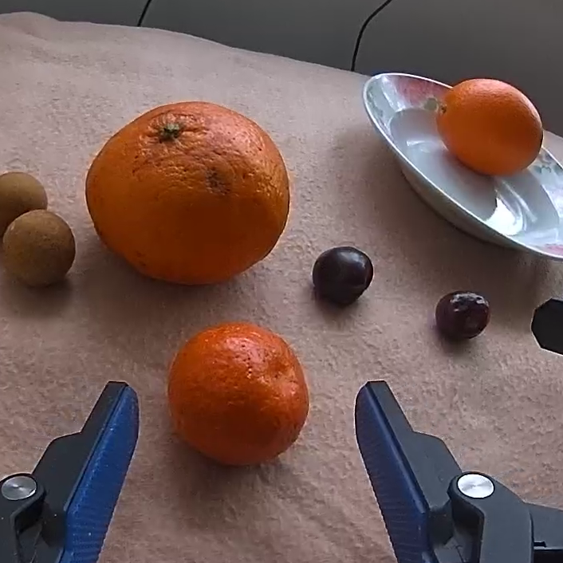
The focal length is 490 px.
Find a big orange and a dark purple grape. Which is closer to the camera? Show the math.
Big orange: at (187, 190), depth ~ 14.7 cm
Dark purple grape: at (343, 269), depth ~ 18.7 cm
Depths: 14.7 < 18.7
Closer: big orange
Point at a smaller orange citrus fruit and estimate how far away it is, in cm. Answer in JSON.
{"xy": [489, 125], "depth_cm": 26.8}
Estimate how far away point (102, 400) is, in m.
0.10
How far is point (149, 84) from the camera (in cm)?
26.8
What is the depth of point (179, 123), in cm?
15.7
